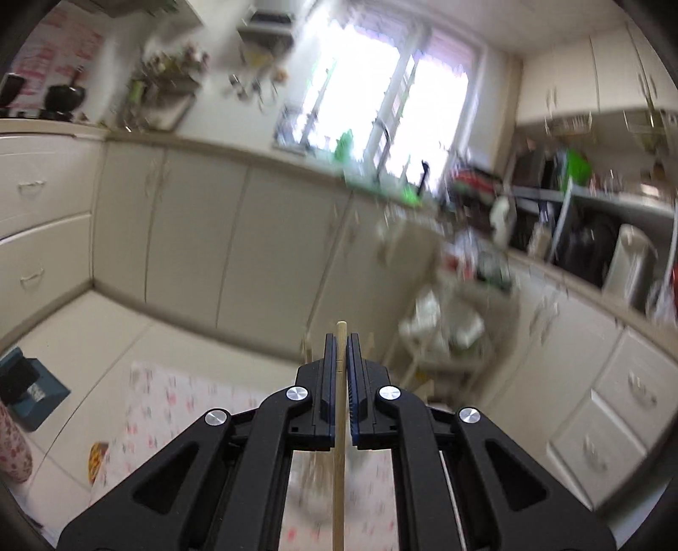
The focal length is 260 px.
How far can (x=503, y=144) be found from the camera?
1310 mm

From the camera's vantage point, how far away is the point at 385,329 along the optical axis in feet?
3.472

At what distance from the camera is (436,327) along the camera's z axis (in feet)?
2.642

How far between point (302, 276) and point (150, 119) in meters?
1.305

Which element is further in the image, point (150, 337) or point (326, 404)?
point (150, 337)

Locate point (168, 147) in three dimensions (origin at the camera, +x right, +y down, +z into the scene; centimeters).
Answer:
(-65.0, -49.5, 76.1)

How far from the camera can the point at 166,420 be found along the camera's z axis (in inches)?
9.08

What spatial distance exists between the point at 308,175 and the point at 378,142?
0.817 meters

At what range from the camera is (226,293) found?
38.48 inches

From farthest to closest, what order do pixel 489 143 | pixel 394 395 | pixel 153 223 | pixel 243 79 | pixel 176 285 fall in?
pixel 489 143, pixel 243 79, pixel 176 285, pixel 153 223, pixel 394 395

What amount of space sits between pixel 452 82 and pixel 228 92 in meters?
1.512

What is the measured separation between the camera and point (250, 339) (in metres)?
1.057

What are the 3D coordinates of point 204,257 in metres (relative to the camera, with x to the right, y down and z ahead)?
(-0.512, -0.074, 0.921)

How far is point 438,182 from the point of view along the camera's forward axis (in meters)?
1.556

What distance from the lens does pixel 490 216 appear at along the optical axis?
116.8cm

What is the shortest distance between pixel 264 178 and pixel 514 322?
43.95 inches

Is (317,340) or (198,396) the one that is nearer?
(198,396)
